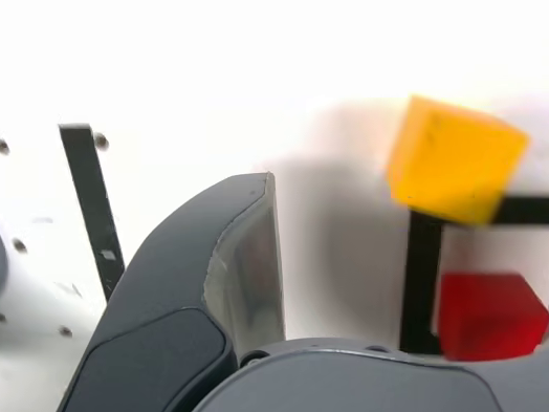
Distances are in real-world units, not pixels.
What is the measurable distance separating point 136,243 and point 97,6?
0.13 m

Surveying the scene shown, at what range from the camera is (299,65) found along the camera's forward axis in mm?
196

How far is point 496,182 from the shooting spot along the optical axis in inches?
6.46

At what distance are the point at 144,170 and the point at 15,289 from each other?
0.14m

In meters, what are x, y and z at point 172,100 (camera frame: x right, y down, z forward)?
(-0.053, -0.055, 0.212)

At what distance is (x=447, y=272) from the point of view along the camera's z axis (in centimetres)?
22.6

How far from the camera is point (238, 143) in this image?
21.5 cm

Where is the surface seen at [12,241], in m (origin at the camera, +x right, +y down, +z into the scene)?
(-0.171, 0.023, 0.263)

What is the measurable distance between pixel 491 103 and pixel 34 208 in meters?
0.26

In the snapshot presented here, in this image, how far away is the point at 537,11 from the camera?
0.571ft

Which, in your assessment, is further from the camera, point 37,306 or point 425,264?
point 37,306

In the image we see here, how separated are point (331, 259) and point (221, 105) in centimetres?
10.4

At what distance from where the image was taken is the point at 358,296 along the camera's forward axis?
24.0cm

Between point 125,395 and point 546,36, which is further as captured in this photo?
point 546,36

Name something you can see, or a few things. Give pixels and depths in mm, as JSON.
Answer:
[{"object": "red cube", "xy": [490, 316], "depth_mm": 187}, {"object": "straight black strip", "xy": [91, 204], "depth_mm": 243}, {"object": "yellow cube", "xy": [455, 159], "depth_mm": 163}]

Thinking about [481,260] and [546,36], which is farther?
[481,260]

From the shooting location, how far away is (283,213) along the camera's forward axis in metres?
0.23

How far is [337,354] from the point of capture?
0.06 meters
